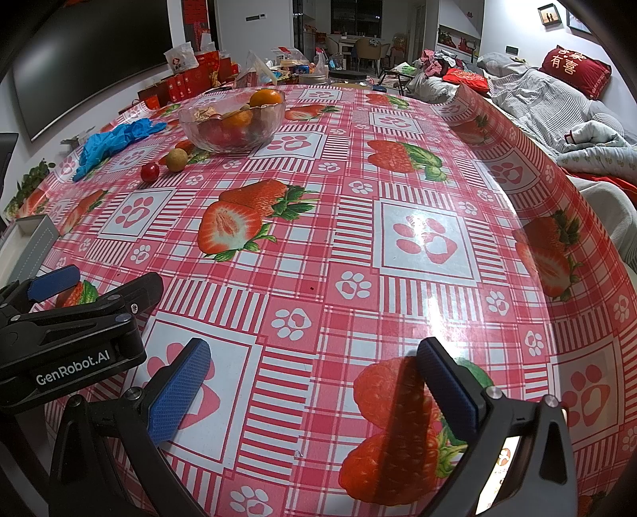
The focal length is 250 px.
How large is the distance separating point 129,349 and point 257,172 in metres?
0.180

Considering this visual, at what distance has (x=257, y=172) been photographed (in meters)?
0.206

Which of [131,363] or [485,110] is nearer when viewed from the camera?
[131,363]

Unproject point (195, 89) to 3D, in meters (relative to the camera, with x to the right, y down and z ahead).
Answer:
(-1.060, -1.660, 1.568)

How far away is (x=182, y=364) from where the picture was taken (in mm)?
81

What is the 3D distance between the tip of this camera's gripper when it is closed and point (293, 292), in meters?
0.028

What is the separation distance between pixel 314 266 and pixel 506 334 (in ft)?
0.419

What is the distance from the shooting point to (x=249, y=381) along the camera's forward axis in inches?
4.11

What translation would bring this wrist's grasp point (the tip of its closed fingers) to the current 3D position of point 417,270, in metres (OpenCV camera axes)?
(0.063, -0.037, 0.011)

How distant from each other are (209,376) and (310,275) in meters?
0.078

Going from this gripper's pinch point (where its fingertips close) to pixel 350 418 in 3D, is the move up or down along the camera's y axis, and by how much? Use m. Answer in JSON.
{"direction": "down", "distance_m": 0.029}

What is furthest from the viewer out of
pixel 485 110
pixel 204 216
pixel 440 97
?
pixel 440 97

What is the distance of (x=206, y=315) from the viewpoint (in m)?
0.124

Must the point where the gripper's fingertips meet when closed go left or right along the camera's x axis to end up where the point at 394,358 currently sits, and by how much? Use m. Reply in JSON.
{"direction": "right", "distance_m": 0.039}

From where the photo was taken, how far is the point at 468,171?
0.216 meters

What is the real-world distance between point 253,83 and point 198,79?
180.3 cm

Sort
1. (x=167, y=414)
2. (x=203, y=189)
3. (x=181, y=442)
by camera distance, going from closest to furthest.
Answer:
(x=167, y=414) → (x=181, y=442) → (x=203, y=189)

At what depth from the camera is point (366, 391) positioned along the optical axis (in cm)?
10.1

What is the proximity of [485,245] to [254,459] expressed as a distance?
20.1 cm

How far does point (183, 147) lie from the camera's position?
26.1 cm

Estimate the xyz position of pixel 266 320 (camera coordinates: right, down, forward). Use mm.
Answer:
(-24, 25, 123)

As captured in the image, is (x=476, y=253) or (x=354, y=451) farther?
(x=476, y=253)

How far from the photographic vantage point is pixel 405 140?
0.253 m

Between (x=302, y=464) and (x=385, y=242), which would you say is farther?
(x=385, y=242)

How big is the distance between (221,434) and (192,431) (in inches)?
0.59

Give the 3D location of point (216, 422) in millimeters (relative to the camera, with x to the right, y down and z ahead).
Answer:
(-44, 70, 91)

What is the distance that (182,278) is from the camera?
0.139 m
